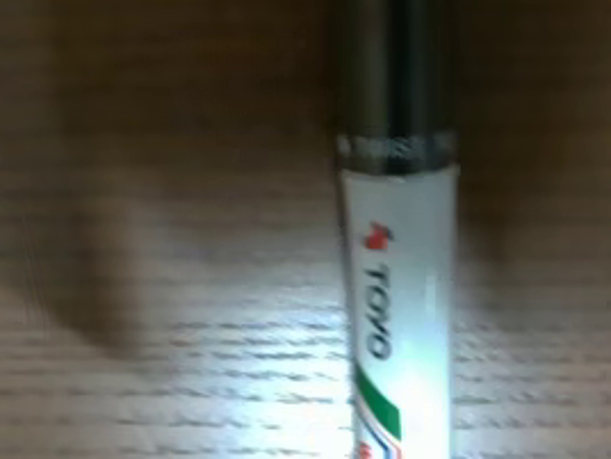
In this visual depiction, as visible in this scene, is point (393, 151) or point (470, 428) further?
point (470, 428)

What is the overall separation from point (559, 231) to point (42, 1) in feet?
0.26

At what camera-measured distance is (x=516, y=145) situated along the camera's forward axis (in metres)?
0.11

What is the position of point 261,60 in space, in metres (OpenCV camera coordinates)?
(-0.006, -0.023, 0.102)

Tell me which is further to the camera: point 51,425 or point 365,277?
point 51,425

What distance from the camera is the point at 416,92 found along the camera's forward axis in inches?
3.70

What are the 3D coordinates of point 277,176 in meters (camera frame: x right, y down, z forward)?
(-0.004, -0.007, 0.107)

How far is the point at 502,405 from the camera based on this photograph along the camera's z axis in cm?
11.9

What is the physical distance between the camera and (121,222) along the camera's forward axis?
10.9cm

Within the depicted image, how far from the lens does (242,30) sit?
0.10m

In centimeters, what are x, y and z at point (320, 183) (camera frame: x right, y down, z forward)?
(0.2, -0.6, 10.8)

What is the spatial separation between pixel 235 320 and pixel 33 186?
3.5cm

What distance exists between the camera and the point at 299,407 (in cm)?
11.9

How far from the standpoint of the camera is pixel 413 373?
4.03 inches

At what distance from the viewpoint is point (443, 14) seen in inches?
3.77

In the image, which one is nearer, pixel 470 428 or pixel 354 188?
pixel 354 188

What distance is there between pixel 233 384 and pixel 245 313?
0.01m

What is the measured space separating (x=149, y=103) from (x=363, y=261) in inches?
1.44

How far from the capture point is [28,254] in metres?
0.11

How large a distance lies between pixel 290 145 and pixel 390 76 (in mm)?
19

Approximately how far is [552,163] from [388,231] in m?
0.03
